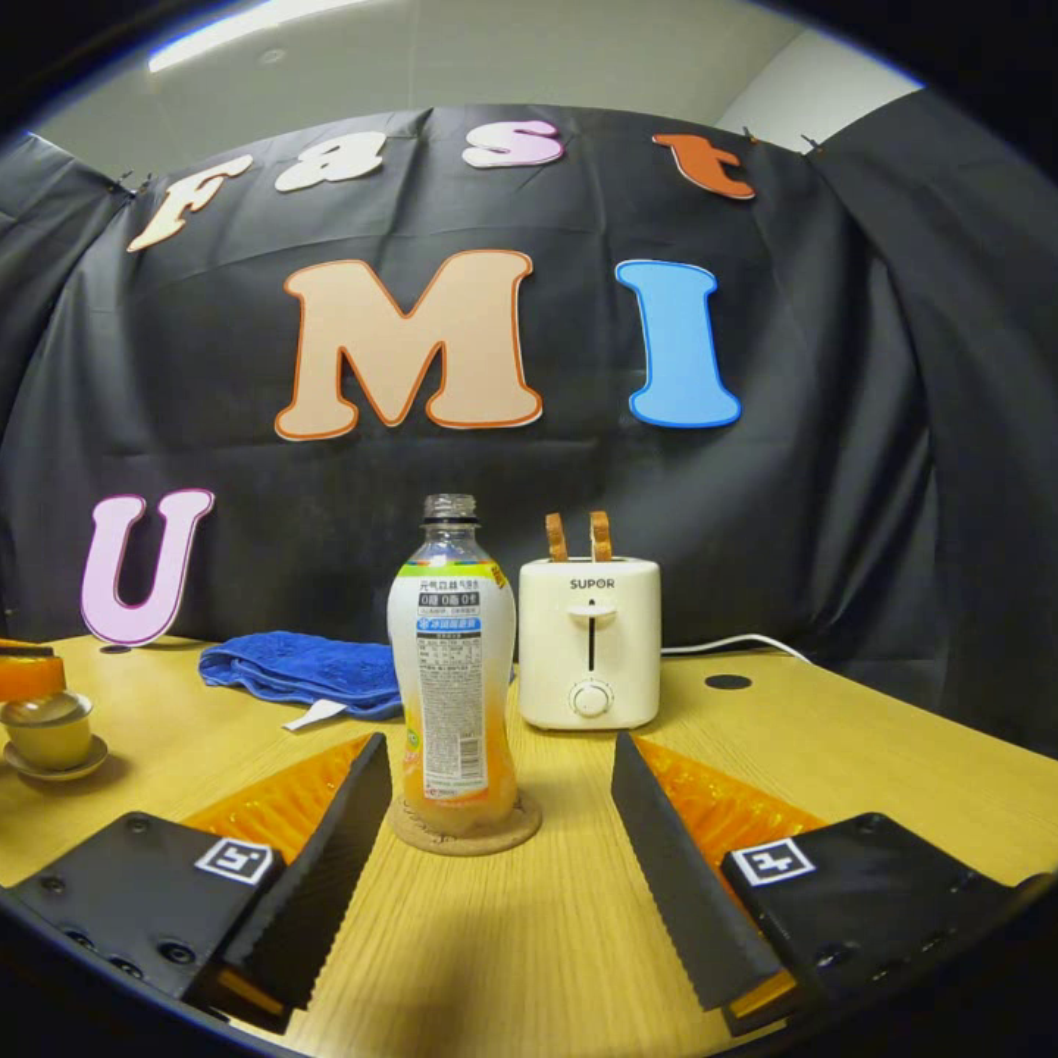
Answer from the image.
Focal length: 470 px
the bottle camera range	8.6 inches
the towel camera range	20.3 inches
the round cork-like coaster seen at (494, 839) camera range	9.1 inches
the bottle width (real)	2.3 inches
